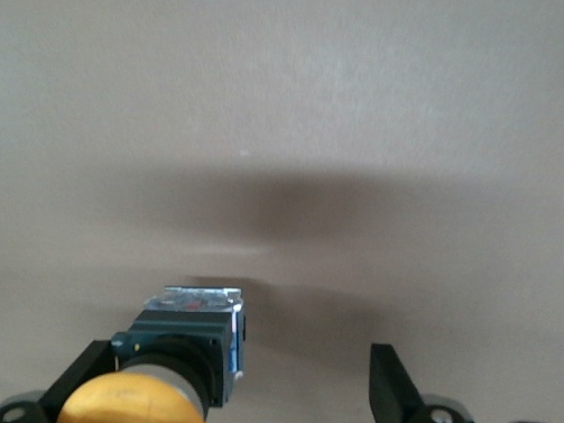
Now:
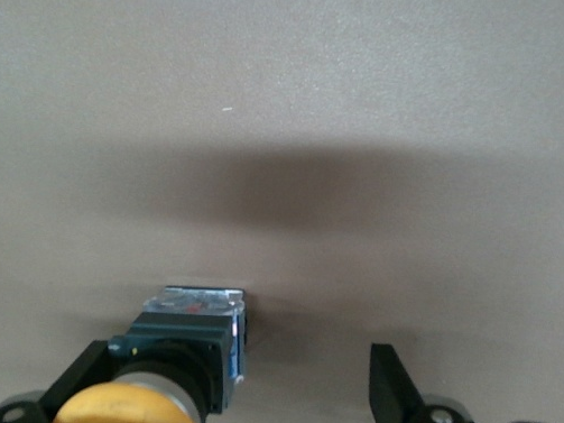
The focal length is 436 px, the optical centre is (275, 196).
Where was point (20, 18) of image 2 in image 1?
[73, 72]
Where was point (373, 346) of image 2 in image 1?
on the gripper
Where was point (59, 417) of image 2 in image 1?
on the gripper
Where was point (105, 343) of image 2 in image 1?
on the gripper
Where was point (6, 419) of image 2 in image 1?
on the gripper
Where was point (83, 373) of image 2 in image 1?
on the gripper
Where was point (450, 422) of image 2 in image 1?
on the gripper
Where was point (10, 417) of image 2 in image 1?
on the gripper
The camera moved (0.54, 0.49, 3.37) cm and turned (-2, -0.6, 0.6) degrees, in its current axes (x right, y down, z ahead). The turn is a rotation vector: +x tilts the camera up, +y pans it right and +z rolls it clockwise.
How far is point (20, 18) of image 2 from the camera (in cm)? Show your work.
In image 1: (73, 72)
Lens distortion: small
Without the rotation = (73, 72) rotated by (2, 0.6, -0.6) degrees = (75, 58)
Disparity in x = 75 - 20 = 55 px
Pixels from centre = 75 - 275 = -200 px
Depth = (focal length * move right - pixels from centre * move ahead) / disparity = (436 * 0.54 - (-200) * 3.37) / 55 = (235.44 - (-674)) / 55 = 909.44 / 55 = 16.5 cm
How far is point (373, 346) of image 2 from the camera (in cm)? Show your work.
In image 1: it moves with the camera, so can't triangulate
Depth by eye: about 14.4 cm
